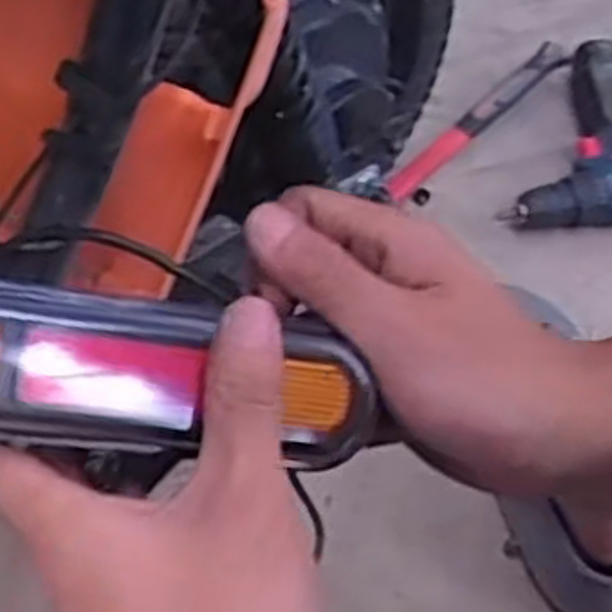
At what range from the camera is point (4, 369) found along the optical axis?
12.82 inches

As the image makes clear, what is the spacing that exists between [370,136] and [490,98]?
14.19 inches

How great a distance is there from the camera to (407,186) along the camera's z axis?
1.075 m

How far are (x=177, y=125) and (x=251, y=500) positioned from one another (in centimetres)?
31.4

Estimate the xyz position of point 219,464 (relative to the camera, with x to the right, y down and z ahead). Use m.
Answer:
(-0.023, 0.043, 0.316)

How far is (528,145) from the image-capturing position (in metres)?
1.101

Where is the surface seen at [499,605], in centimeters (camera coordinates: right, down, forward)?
(13.8, 21.4, 85.9)

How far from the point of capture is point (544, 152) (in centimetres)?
110.5

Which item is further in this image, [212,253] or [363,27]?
[363,27]

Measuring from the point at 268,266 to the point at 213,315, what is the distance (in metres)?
0.023

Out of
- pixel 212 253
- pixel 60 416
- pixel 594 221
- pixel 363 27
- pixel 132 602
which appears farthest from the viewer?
pixel 594 221

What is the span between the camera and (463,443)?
35.9cm

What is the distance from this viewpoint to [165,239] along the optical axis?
613mm

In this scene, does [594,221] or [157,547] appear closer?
[157,547]

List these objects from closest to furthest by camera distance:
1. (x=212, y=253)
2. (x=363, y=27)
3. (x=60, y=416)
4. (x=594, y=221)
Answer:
(x=60, y=416), (x=212, y=253), (x=363, y=27), (x=594, y=221)

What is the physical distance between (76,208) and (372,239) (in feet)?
0.630

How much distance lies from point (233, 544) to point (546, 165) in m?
0.860

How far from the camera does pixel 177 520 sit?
0.310 meters

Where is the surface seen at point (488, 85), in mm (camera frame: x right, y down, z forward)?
(182, -220, 1156)

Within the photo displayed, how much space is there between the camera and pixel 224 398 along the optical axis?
0.322 m

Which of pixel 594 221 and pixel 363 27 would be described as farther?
pixel 594 221

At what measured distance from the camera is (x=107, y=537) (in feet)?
1.011
